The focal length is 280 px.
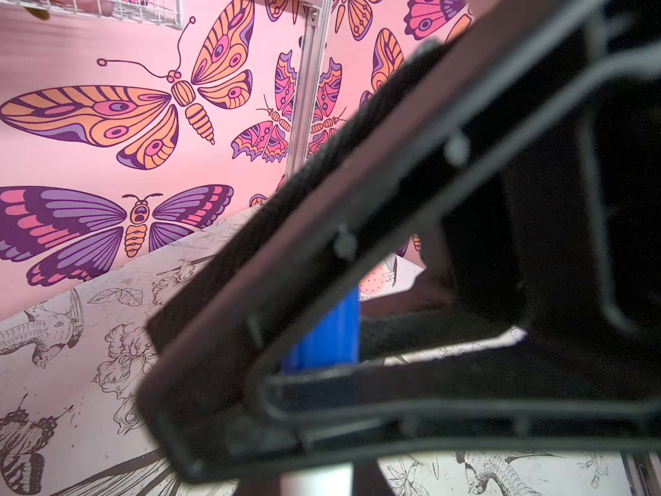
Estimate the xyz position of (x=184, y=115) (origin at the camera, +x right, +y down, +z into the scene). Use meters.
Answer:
(-0.233, -0.198, 0.426)

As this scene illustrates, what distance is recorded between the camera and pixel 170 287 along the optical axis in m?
0.415

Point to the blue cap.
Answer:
(326, 331)

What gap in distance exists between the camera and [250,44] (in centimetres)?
47.2

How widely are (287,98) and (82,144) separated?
0.402m

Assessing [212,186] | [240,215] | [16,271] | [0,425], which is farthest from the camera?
[240,215]

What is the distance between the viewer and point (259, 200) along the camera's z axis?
671mm

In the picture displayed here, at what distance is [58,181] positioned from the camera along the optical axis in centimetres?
31.9

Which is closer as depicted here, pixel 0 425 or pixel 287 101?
pixel 0 425

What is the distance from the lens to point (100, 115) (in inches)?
12.97

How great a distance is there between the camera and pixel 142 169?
15.82 inches

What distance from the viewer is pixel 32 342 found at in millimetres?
305

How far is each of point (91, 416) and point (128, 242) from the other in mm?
247

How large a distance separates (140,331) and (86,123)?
0.254 m

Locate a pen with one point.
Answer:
(313, 480)

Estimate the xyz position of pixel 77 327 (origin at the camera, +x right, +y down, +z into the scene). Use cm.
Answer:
(-32.0, 9.4, 33.2)

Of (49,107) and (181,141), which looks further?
(181,141)

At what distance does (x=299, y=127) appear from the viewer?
0.664 m

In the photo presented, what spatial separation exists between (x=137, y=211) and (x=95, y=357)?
209 mm
